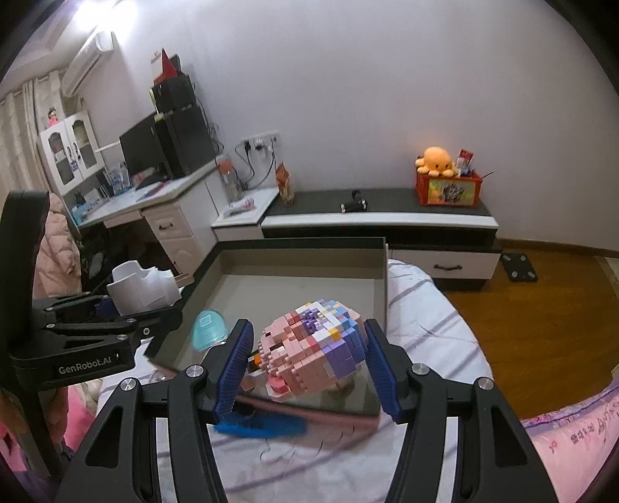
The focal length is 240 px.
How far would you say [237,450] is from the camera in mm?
186

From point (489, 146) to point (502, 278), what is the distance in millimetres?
760

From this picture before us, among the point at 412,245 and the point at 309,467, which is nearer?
the point at 309,467

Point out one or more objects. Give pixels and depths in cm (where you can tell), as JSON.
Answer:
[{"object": "black monitor", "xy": [141, 153], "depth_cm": 122.2}, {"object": "floor", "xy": [542, 310]}, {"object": "red box", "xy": [449, 190], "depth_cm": 94.6}, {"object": "orange plush octopus", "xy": [435, 159], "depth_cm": 88.5}, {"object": "white desk", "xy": [163, 217], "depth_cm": 104.2}, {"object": "low black-and-white cabinet", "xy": [379, 221], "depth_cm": 99.5}]

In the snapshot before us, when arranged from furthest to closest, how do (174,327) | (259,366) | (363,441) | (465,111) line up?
1. (465,111)
2. (363,441)
3. (174,327)
4. (259,366)

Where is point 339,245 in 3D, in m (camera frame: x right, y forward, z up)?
(0.049, 0.341, 0.029)

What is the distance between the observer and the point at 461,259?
96.7 centimetres

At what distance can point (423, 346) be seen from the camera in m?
0.240

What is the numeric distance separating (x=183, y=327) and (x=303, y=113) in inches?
46.63

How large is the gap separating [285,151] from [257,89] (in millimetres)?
406

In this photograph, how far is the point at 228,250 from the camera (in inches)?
15.68

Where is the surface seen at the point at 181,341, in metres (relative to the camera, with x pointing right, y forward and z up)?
(-0.179, 0.299, -0.110)

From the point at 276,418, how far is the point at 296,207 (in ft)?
3.704

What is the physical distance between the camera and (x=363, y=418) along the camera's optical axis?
162 mm

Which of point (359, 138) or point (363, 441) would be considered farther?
point (359, 138)

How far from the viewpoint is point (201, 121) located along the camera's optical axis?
1088 mm

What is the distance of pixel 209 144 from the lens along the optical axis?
118.3cm

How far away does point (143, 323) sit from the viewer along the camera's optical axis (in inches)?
5.01
